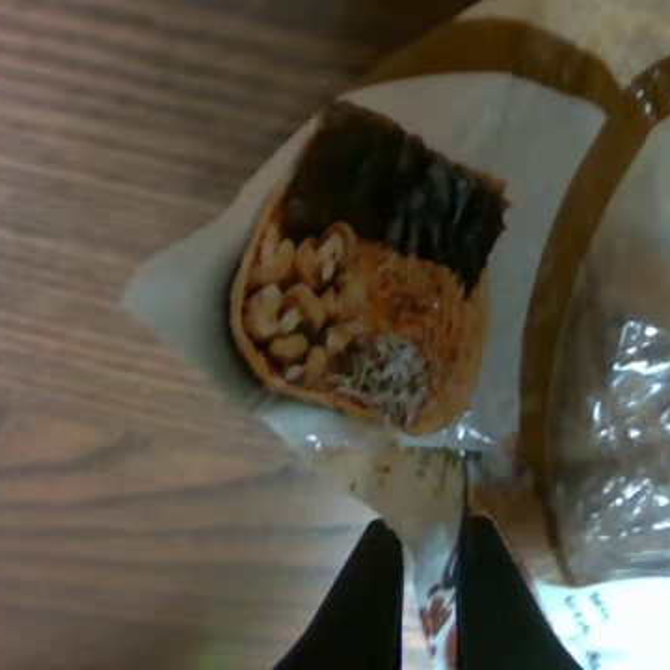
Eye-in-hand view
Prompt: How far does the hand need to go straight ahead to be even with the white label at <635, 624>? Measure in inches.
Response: 0.5 inches

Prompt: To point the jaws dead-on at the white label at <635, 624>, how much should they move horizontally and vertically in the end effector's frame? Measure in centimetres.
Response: 4.3 centimetres to the right and 3.3 centimetres down

